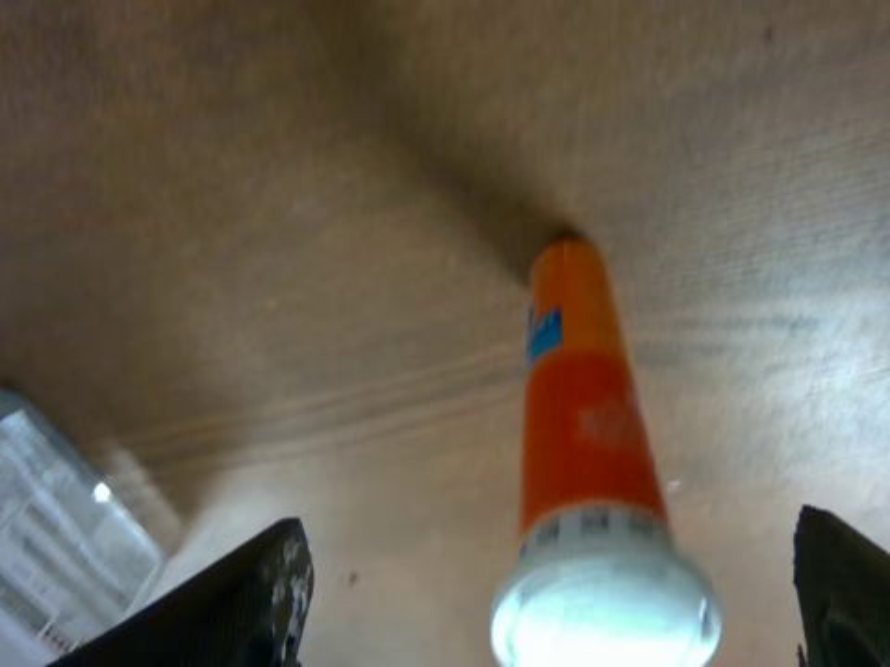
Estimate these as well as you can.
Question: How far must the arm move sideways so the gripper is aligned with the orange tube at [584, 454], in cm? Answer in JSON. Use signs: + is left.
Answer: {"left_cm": -1.0}

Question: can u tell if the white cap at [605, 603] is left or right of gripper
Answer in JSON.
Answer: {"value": "right"}

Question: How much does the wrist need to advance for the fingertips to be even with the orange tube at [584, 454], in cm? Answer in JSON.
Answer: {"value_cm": 1.8}

